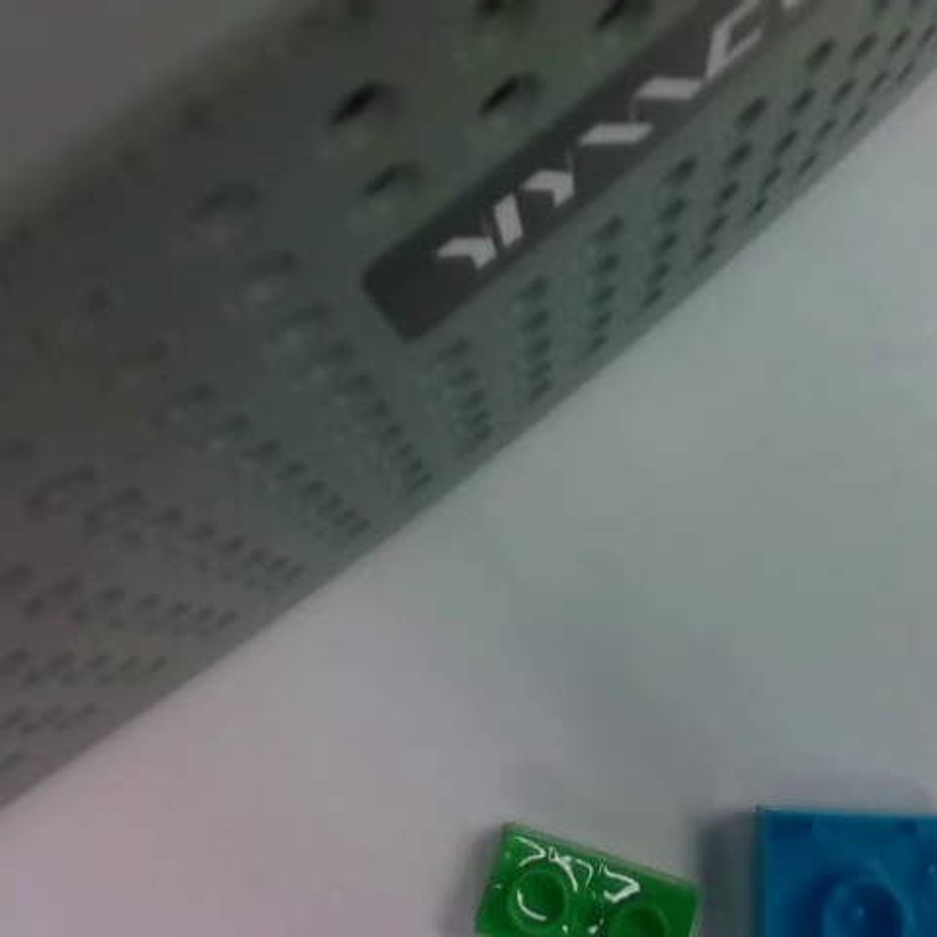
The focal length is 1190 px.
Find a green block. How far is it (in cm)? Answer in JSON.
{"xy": [588, 898], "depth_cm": 17.9}
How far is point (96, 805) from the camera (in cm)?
18.5
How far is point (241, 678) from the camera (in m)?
0.190
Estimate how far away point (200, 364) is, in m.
0.084
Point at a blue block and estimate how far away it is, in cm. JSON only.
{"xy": [857, 877], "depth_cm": 18.2}
